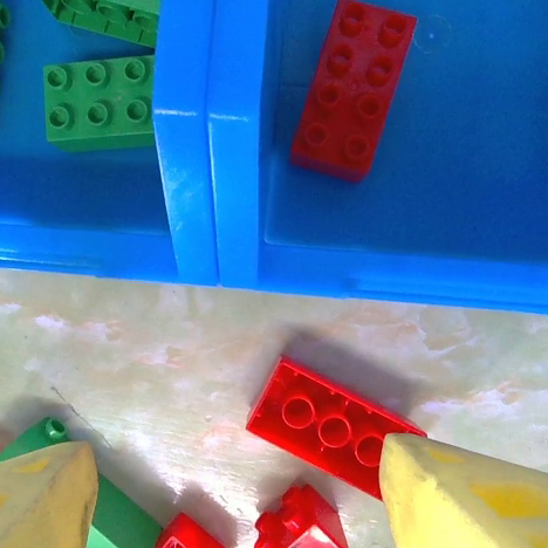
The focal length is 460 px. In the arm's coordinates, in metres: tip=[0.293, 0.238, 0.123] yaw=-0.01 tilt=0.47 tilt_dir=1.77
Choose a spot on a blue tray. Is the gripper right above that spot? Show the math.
Blue tray: pixel (192, 177)
Spot straight below the gripper: (262, 369)
Offset right in the picture ~ -0.011 m
Offset up in the picture ~ 0.062 m
Picture right, in the arm's axes = (cos(yaw), sin(yaw)) = (cos(-0.01), sin(-0.01)) = (1.000, -0.010)
Picture up, in the arm's axes = (-sin(yaw), cos(yaw)) = (0.010, 1.000)
Move = offset right * picture right + offset up * picture up = -0.011 * (1.000, -0.010) + 0.062 * (0.010, 1.000) = (-0.010, 0.062) m
Goal = tip + move = (0.293, 0.238) + (-0.010, 0.062) = (0.283, 0.300) m
Distance to move = sqrt((-0.010)**2 + 0.062**2) = 0.063 m
Lined up (within 0.02 m)? 0.063 >= 0.02, so no
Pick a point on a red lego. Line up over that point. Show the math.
Red lego: pixel (330, 424)
Spot straight below the gripper: (262, 369)
Offset right in the picture ~ 0.027 m
Offset up in the picture ~ -0.019 m
Picture right, in the arm's axes = (cos(yaw), sin(yaw)) = (cos(-0.01), sin(-0.01)) = (1.000, -0.010)
Picture up, in the arm's axes = (-sin(yaw), cos(yaw)) = (0.010, 1.000)
Move = offset right * picture right + offset up * picture up = 0.027 * (1.000, -0.010) + (-0.019) * (0.010, 1.000) = (0.027, -0.019) m
Goal = tip + move = (0.293, 0.238) + (0.027, -0.019) = (0.320, 0.219) m
Distance to move = sqrt(0.027**2 + (-0.019)**2) = 0.033 m
Lined up before the move (within 0.02 m)? 0.033 >= 0.02, so no
